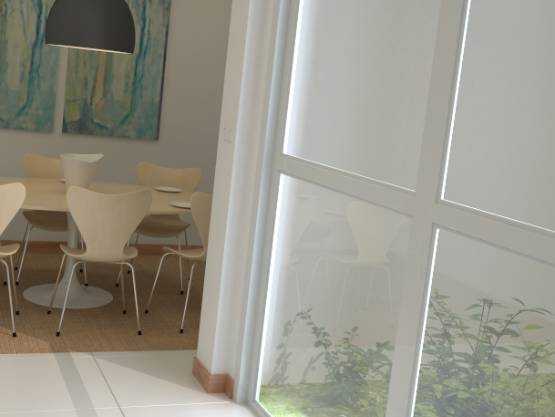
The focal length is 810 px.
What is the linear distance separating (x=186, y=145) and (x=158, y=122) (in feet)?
1.10

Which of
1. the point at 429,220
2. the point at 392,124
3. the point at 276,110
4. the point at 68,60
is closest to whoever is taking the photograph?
the point at 429,220

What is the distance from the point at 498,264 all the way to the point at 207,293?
216 cm

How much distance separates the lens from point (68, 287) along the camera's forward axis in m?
4.75

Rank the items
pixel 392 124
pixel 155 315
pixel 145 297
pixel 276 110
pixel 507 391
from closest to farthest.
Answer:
pixel 507 391, pixel 392 124, pixel 276 110, pixel 155 315, pixel 145 297

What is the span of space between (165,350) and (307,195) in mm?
1648

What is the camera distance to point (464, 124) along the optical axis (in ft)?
8.34

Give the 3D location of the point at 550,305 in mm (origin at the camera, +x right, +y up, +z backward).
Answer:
(722, -255, -2168)

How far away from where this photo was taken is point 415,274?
274cm

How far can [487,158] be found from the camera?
243cm

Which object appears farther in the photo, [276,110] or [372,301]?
[276,110]

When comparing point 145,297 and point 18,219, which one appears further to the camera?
point 18,219

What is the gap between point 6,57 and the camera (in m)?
6.38

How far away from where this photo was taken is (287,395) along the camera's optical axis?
3.66 metres

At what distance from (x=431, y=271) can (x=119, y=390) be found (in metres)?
2.01

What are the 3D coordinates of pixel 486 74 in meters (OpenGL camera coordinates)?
(0.63, 0.40, -2.45)

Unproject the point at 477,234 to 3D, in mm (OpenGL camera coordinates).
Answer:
(599, -76, -2440)

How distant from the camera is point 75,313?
5.23 m

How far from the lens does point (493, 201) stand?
7.87 ft

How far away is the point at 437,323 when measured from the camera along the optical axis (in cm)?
263

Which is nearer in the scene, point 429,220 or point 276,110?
point 429,220

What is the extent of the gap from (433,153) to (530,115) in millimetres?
453

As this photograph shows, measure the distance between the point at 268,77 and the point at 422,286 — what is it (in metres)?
1.55
